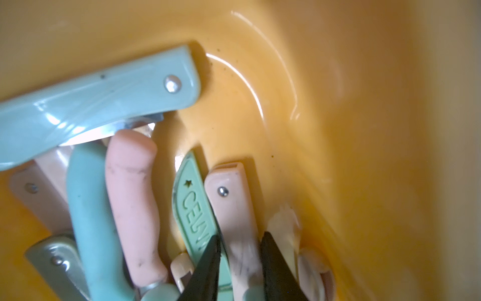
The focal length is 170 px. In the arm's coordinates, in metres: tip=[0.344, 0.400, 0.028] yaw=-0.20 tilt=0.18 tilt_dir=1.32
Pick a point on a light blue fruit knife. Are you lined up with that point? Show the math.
Light blue fruit knife: at (76, 112)
Where the gripper would land: (239, 244)
Gap right in the image ≈ -0.065 m
Gap up in the image ≈ 0.069 m
Image right, in the arm's axes = (cos(yaw), sin(yaw)) = (cos(-0.20), sin(-0.20)) = (0.980, -0.199)
Image up, in the arm's axes = (-sin(yaw), cos(yaw)) = (0.199, 0.980)
Move = gap right × image right + gap up × image up = -0.065 × (0.980, -0.199) + 0.069 × (0.199, 0.980) = (-0.050, 0.081) m
Goal = tip + move = (0.344, 0.400) + (-0.050, 0.081) = (0.294, 0.481) m
Length of the move = √((-0.050)² + 0.081²) = 0.095 m
Lined up (within 0.02 m)? 0.095 ≥ 0.02, so no
